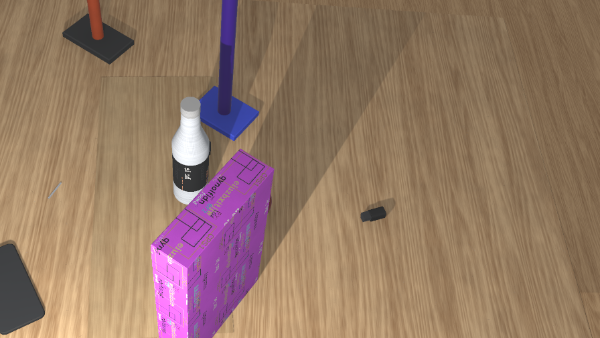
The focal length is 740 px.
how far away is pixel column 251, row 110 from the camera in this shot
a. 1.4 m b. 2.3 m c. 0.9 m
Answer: a. 1.4 m
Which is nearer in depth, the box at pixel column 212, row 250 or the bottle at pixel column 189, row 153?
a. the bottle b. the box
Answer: b. the box
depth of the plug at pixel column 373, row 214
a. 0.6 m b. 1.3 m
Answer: b. 1.3 m
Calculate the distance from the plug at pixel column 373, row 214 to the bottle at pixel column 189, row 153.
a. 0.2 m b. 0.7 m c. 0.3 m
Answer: c. 0.3 m
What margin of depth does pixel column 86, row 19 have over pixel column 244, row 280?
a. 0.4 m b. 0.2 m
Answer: a. 0.4 m
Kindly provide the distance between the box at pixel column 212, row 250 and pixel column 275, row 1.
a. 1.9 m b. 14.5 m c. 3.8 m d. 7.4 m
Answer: a. 1.9 m
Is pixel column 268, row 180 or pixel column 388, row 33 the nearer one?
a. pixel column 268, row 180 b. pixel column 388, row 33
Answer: a. pixel column 268, row 180
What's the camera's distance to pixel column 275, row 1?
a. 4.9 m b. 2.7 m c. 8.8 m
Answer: b. 2.7 m
